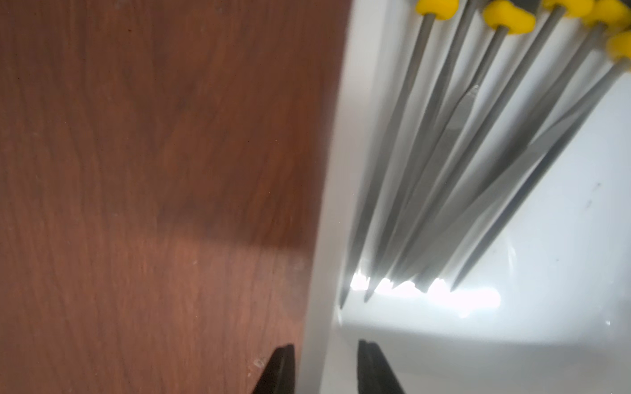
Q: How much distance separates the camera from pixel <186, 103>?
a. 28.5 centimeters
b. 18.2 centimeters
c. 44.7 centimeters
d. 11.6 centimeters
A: d
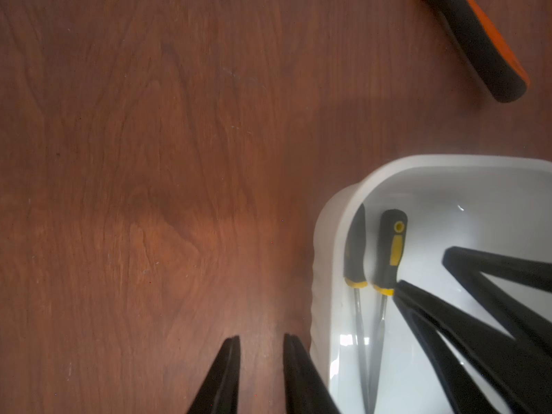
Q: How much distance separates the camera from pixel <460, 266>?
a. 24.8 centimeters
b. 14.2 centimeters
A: b
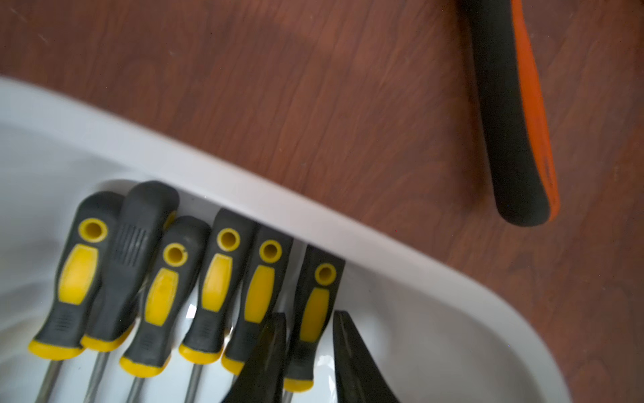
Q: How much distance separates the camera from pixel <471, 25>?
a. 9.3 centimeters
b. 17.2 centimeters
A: a
